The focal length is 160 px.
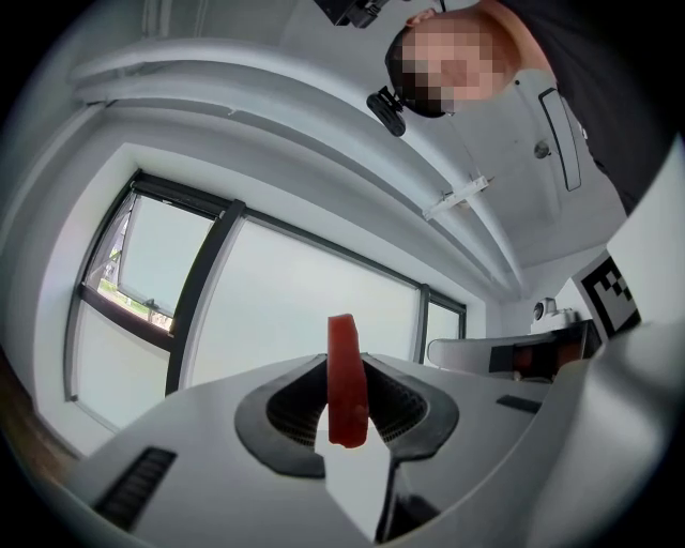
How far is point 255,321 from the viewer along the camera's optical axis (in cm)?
83.7

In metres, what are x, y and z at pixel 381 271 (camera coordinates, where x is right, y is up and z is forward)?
(0.304, 0.029, 1.262)

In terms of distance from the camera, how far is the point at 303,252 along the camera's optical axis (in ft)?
3.49

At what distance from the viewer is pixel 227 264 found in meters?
0.83

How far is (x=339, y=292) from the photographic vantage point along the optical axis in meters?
1.12

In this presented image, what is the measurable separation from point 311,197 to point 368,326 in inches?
37.29

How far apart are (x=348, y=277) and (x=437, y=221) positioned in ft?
2.38

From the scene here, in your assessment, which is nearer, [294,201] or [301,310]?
[294,201]

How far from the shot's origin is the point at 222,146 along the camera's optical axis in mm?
598

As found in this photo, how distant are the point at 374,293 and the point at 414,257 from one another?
418 mm

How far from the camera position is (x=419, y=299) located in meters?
1.44

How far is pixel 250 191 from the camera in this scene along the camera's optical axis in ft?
2.44

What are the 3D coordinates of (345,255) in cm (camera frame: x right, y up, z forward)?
(1.4, 14.1, 114.7)

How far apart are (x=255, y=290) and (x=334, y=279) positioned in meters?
0.52

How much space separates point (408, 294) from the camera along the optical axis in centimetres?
143.0

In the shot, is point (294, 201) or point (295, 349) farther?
point (295, 349)
